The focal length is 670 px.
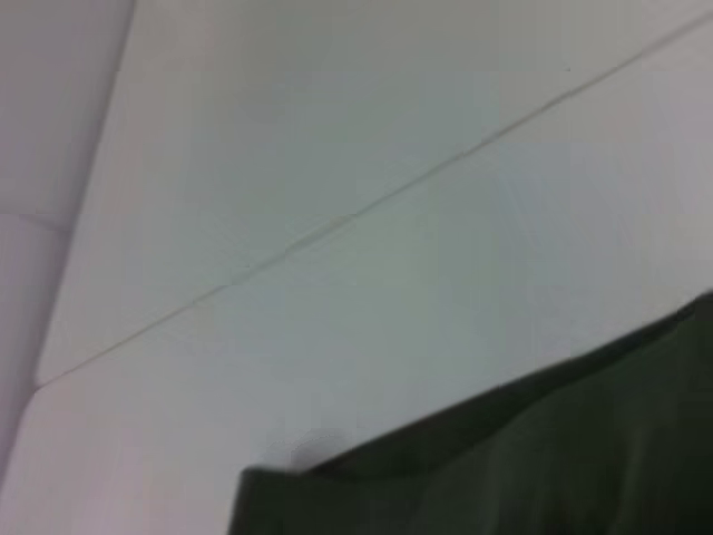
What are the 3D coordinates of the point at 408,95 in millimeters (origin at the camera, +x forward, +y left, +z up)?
(402, -27, 104)

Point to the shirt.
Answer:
[535, 469]

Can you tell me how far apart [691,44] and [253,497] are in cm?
27.6

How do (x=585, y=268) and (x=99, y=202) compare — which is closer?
(x=585, y=268)

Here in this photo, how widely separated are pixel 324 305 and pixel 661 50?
20.9 cm

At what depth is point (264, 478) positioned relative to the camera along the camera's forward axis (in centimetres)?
32.7

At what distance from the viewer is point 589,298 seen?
0.261 metres

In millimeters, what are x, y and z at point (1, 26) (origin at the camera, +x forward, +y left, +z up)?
(806, 429, 289)

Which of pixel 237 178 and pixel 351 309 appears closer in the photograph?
pixel 351 309

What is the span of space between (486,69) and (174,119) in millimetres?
414

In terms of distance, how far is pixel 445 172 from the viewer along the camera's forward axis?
0.352m

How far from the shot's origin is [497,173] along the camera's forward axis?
1.062ft

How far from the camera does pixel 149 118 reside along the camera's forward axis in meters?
0.735

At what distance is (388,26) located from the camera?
447mm

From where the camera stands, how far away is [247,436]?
1.281 ft

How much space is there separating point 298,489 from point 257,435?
0.243ft

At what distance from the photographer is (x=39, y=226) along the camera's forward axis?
2.551ft

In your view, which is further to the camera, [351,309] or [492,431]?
[351,309]
